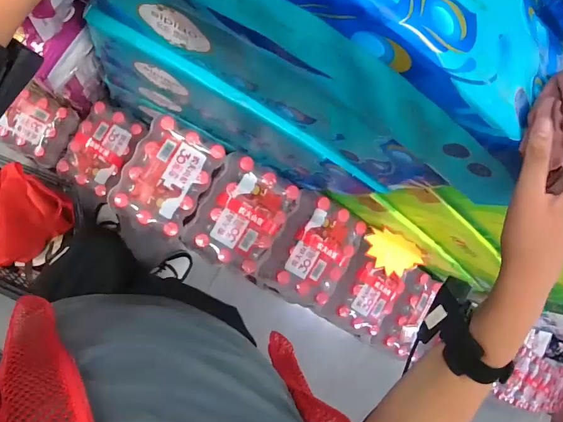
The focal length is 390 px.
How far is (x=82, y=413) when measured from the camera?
209 millimetres

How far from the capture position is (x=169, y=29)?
1.341 ft

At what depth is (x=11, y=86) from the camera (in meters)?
0.217

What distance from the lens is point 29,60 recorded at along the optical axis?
0.736 ft

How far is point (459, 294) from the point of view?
1.106 feet

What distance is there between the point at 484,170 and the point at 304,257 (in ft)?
1.791

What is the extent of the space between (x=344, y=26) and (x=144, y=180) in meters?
0.583

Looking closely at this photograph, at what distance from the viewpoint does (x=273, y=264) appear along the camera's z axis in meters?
0.949

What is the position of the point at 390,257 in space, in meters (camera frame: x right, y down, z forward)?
(0.275, 0.116, 0.934)

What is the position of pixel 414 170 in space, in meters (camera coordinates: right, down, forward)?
(0.171, -0.046, 0.471)

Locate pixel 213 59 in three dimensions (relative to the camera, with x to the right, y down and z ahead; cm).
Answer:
(-7.9, -18.8, 45.0)

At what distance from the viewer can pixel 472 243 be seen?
2.253 feet

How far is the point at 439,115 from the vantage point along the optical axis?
31.4 cm

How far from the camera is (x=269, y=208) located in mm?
847
